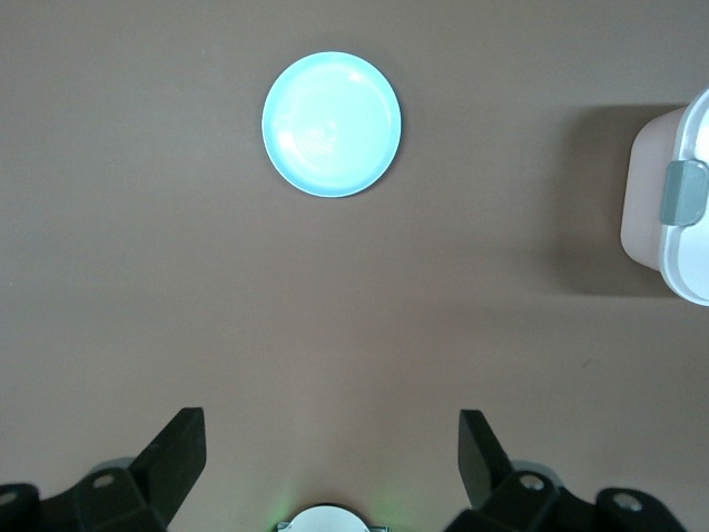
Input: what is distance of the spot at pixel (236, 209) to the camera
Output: I'd say 62.3 centimetres.
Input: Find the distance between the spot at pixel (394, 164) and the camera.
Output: Maybe 59.7 centimetres.
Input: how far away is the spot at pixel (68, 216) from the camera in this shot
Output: About 64.2 centimetres.
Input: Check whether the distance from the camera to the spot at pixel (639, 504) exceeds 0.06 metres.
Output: yes
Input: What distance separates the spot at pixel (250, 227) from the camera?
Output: That's 62.7 centimetres.
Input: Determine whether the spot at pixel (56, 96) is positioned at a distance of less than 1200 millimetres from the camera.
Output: yes
